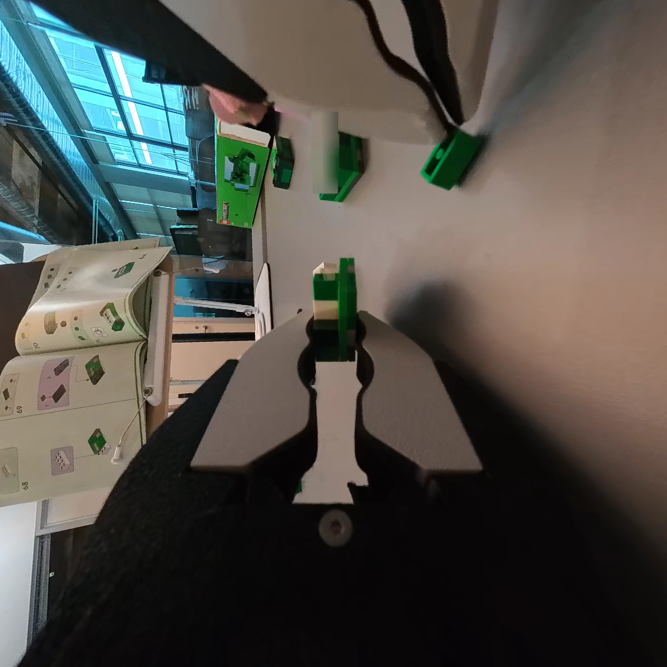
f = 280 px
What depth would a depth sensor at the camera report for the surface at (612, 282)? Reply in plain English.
I'd estimate 2.4 in.

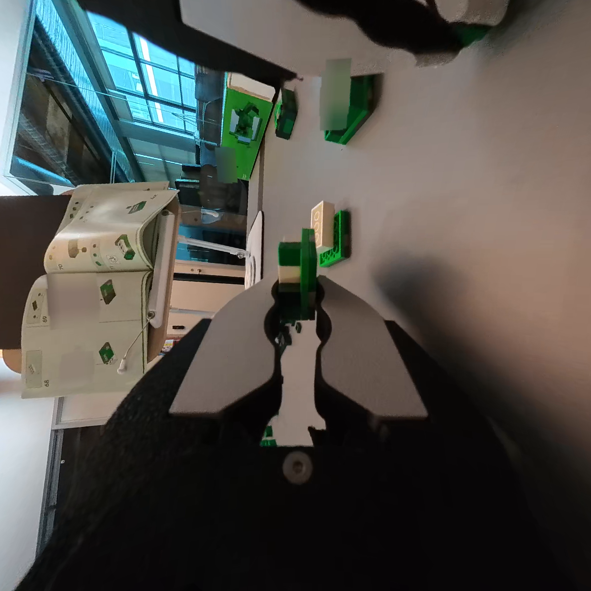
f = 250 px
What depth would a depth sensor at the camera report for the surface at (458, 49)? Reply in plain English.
I'd estimate 3.3 in.

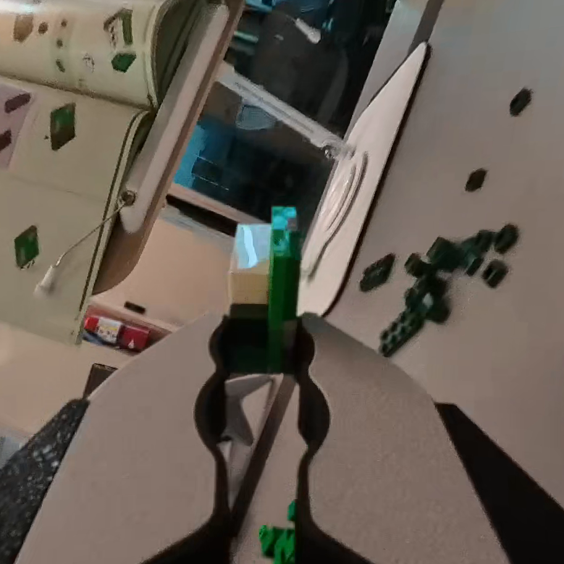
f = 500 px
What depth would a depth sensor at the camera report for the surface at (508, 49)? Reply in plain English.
I'd estimate 10.5 in.

